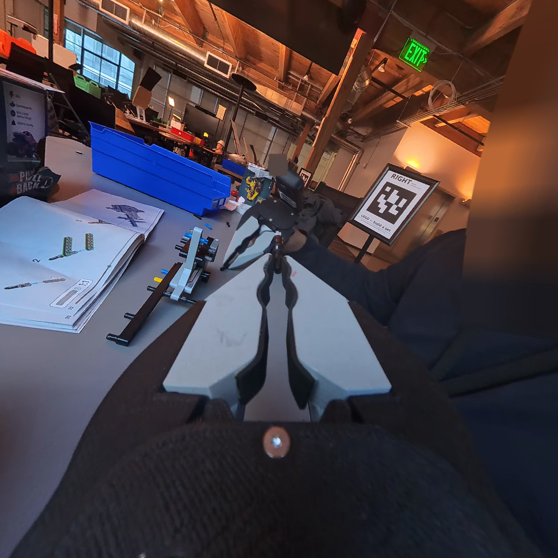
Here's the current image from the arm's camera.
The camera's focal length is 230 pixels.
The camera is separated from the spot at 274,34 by 2954 millimetres.
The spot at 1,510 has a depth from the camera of 98 millimetres.
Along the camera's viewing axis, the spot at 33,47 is 3543 millimetres out.
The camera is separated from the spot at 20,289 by 191 millimetres.
